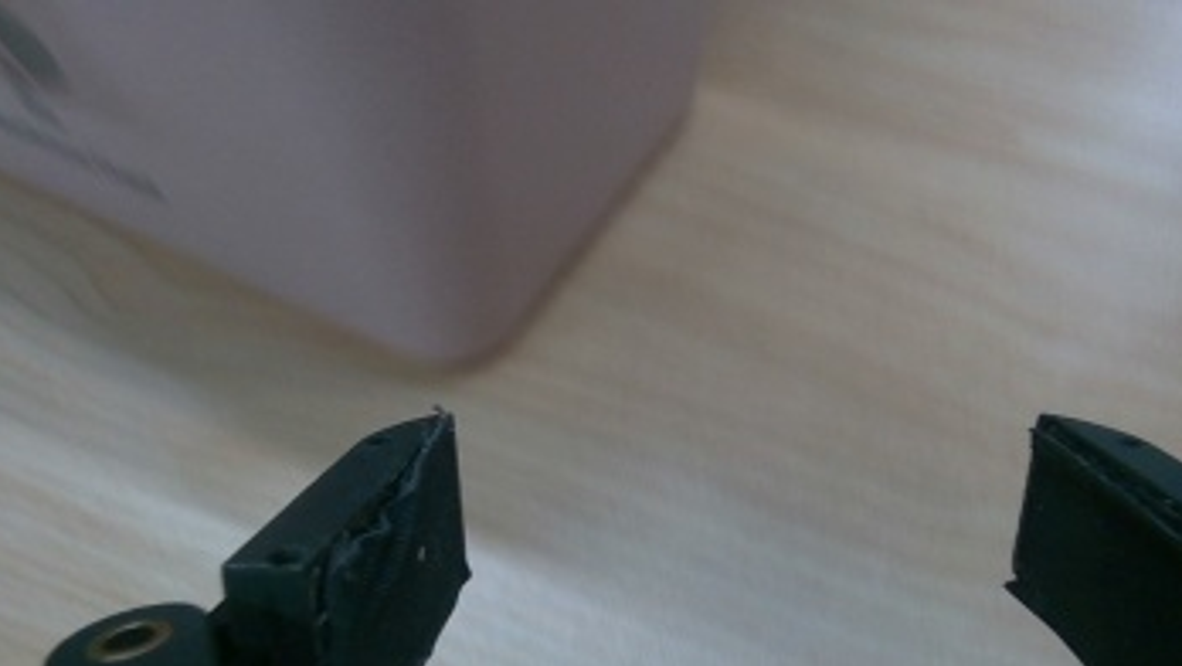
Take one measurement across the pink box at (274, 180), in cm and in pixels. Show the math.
Actual span ≈ 17.2 cm
Edges: (25, 180), (630, 180)
Span in the image = 630 − 25 = 605 px
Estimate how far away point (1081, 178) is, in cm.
24.8
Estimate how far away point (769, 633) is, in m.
0.158
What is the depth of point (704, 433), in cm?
18.4
